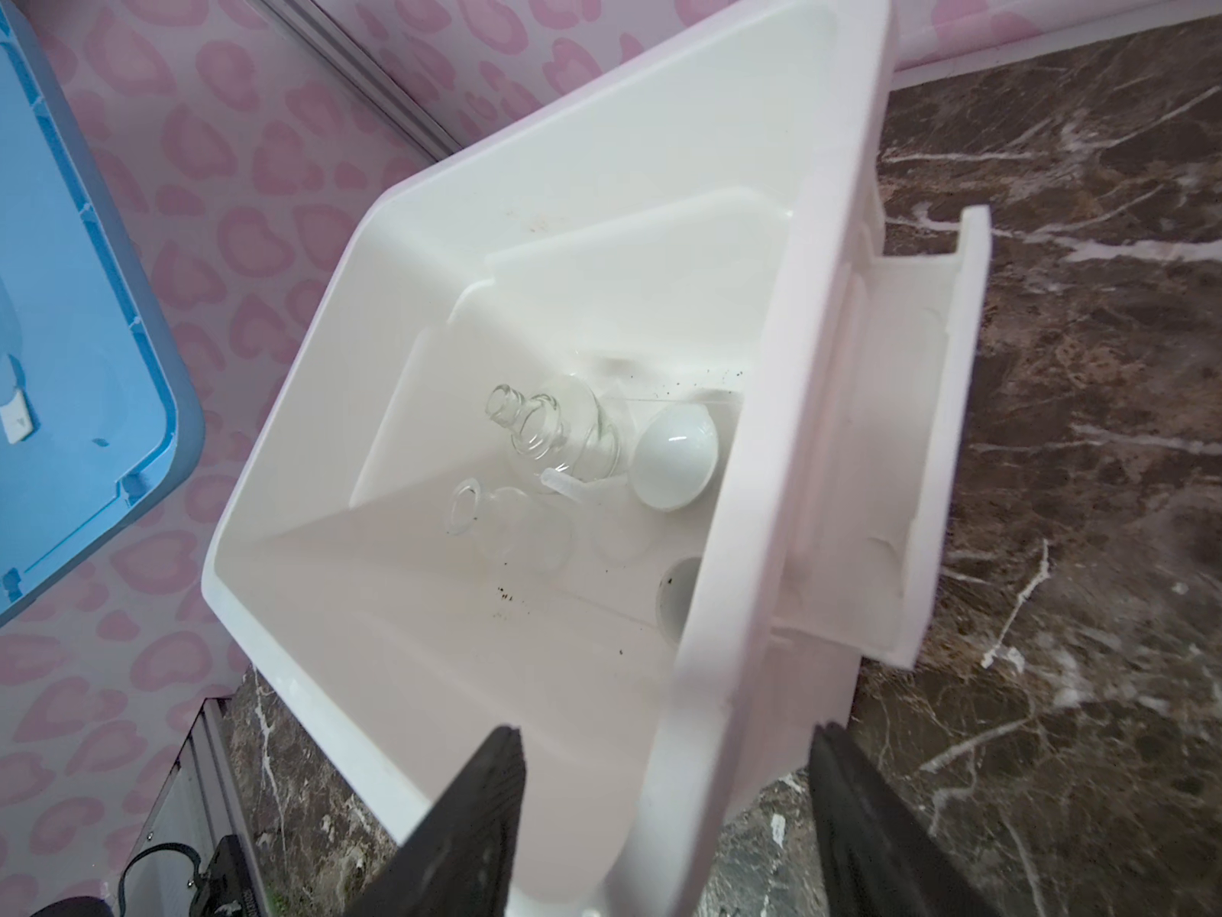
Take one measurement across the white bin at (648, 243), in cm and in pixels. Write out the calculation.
True size ≈ 21.9 cm
Edges: (340, 770), (874, 178)
Size in pixels = √((874 - 340)² + (770 - 178)²) = 797 px
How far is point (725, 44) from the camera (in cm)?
16.6
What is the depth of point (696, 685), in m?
0.103
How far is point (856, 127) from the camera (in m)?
0.124
